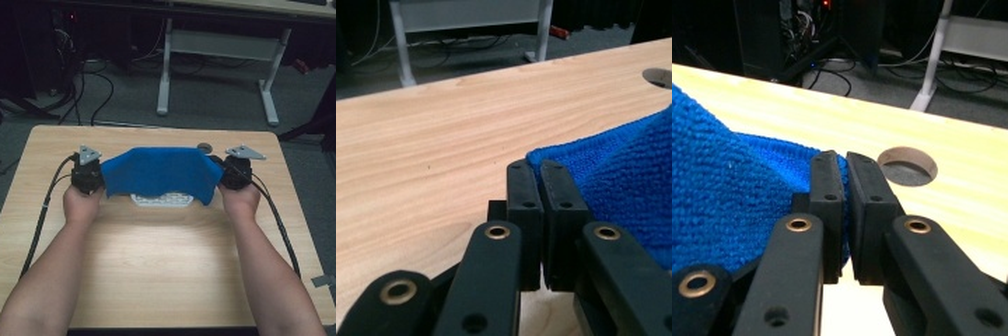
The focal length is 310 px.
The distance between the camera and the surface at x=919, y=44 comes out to 68.6 inches.
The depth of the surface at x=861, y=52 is 61.0 inches.
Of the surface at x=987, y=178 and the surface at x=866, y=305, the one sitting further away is the surface at x=987, y=178.
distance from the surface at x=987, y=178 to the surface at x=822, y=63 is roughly 67.1 inches
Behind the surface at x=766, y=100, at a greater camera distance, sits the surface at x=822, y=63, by 58.3 inches.
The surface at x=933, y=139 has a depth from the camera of 11.3 inches.
